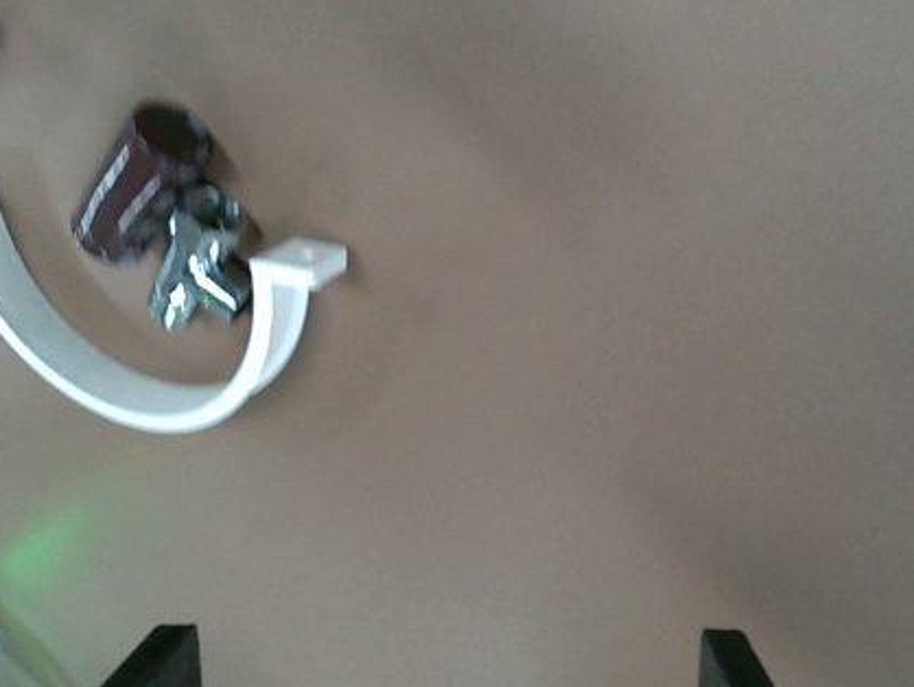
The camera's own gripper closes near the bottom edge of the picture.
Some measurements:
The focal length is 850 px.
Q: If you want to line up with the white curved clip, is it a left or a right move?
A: left
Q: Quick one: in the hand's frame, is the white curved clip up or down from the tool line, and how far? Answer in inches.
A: up 1.1
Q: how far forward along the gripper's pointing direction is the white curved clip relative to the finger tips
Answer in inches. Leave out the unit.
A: 8.2
